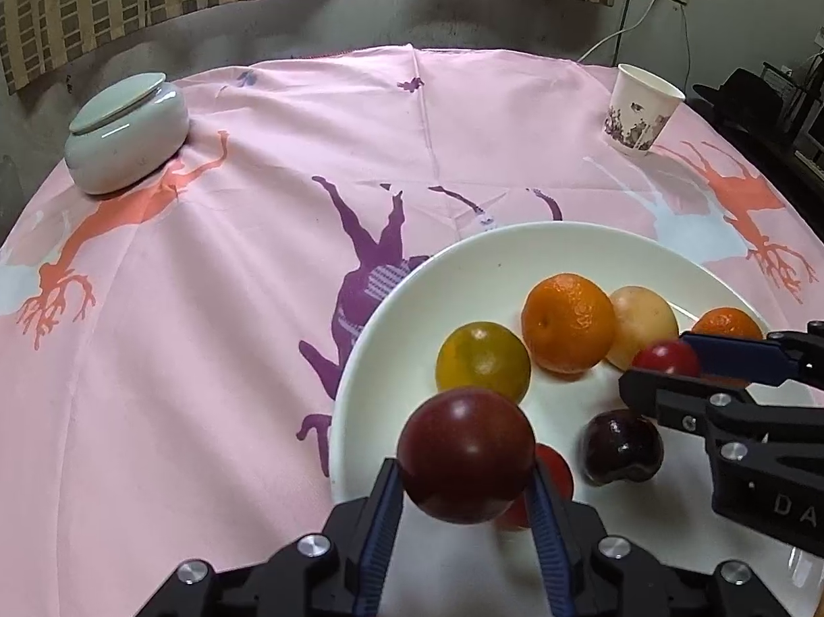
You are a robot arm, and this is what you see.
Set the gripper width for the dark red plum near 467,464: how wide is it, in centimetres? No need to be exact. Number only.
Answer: 4
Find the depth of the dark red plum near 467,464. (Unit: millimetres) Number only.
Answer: 96
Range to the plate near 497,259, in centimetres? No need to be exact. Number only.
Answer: 21
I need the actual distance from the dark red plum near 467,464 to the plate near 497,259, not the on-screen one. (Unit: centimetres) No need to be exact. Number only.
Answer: 14
